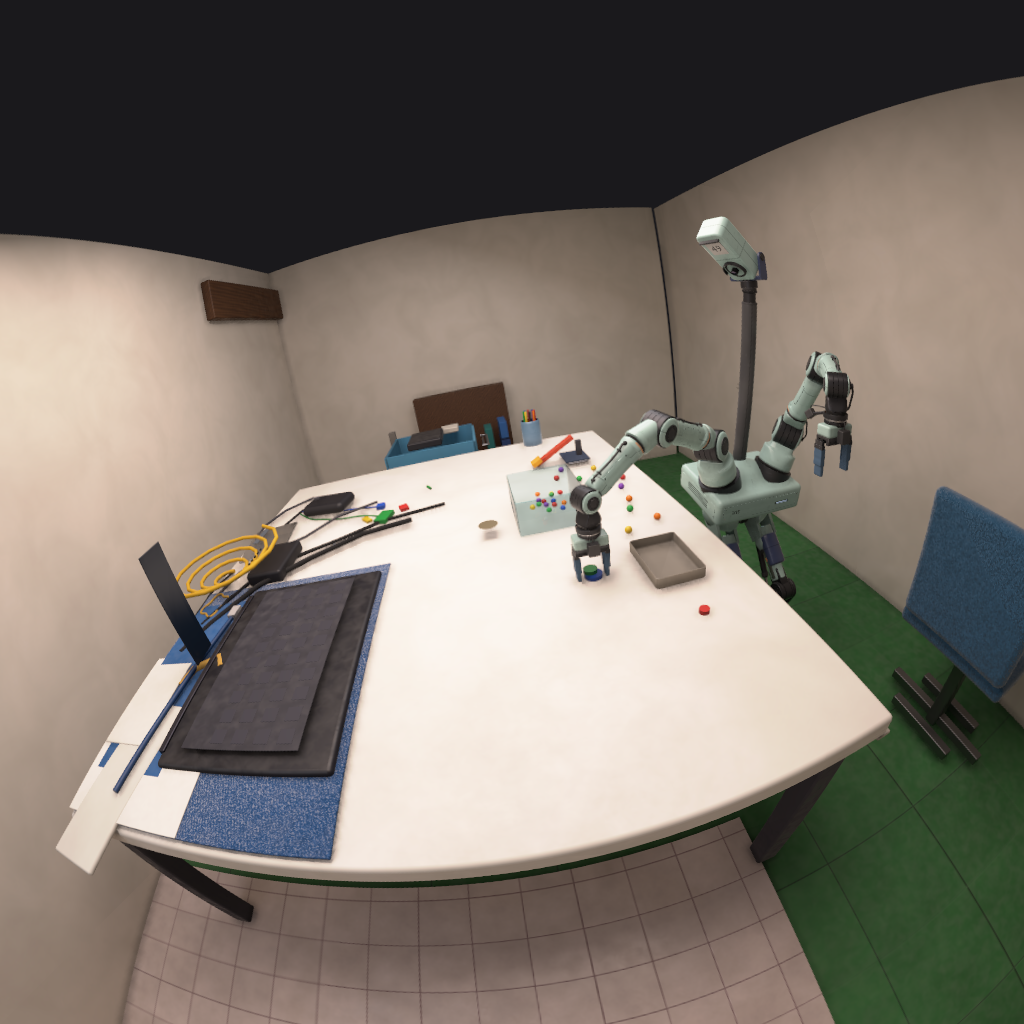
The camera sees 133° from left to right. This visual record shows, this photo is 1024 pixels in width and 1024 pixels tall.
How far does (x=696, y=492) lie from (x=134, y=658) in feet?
7.630

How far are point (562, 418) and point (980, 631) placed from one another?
3518 millimetres

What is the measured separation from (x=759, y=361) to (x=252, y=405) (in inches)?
139.45

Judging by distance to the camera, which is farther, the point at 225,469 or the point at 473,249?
the point at 473,249

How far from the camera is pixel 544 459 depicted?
209.0 centimetres

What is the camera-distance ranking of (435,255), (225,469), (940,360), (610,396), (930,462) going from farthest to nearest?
1. (610,396)
2. (435,255)
3. (225,469)
4. (930,462)
5. (940,360)

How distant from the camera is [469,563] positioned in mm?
1388

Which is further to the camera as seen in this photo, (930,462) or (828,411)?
(930,462)

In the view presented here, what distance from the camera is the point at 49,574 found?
2.991ft

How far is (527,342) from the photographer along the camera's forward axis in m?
3.592

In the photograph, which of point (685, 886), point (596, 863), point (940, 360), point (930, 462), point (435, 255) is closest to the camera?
point (685, 886)

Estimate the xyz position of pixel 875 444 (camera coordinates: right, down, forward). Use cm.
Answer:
(182.5, -33.9, 166.8)

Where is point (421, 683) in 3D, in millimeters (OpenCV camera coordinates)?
(-203, 385, 925)

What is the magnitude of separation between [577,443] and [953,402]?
179.2cm

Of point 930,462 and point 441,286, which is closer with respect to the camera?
point 930,462

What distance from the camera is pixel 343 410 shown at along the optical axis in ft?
11.933

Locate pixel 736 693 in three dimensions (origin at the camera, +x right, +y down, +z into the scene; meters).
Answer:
(0.440, 0.356, 0.737)

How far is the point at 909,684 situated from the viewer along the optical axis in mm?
1177

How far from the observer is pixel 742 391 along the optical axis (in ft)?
4.319

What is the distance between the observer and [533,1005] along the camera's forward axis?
0.622 meters

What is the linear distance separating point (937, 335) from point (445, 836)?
2.323 meters

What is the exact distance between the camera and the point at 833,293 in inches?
65.49

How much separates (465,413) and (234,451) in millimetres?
1906
